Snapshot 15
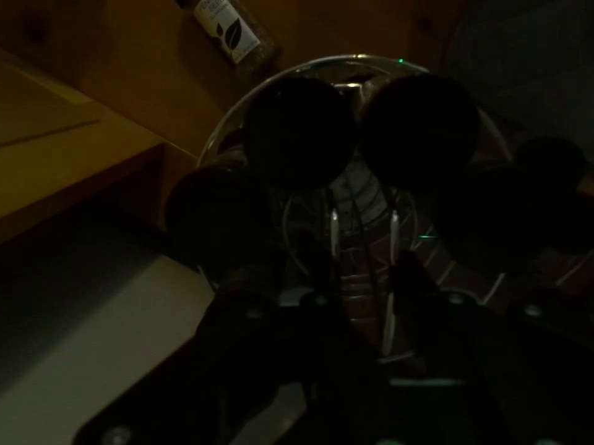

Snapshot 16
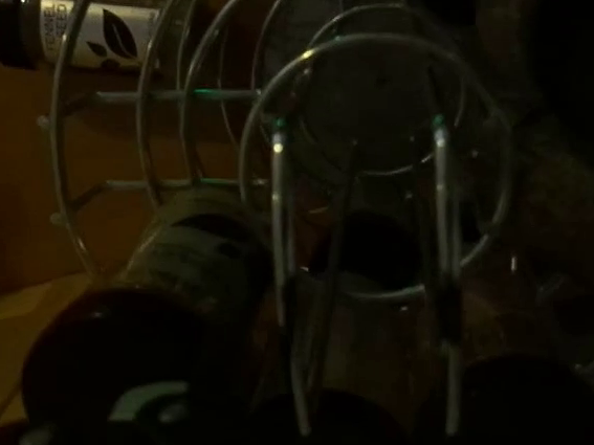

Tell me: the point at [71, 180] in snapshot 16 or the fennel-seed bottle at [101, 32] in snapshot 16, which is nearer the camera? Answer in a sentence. That's the fennel-seed bottle at [101, 32] in snapshot 16.
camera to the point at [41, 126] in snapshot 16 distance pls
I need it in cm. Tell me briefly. Looks like 39.6 centimeters.
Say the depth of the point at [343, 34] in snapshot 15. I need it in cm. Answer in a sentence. I'd estimate 38.6 centimeters.
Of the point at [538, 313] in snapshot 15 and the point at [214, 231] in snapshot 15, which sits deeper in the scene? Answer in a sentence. It's the point at [214, 231] in snapshot 15.
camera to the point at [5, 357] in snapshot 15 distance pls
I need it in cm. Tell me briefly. Somewhere near 27.4 centimeters.
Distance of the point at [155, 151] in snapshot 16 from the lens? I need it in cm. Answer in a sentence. The depth is 39.7 centimeters.
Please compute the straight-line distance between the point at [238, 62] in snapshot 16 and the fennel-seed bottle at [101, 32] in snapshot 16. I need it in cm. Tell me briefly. approx 6.6 centimeters
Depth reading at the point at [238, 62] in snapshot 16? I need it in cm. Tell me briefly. Roughly 37.1 centimeters.
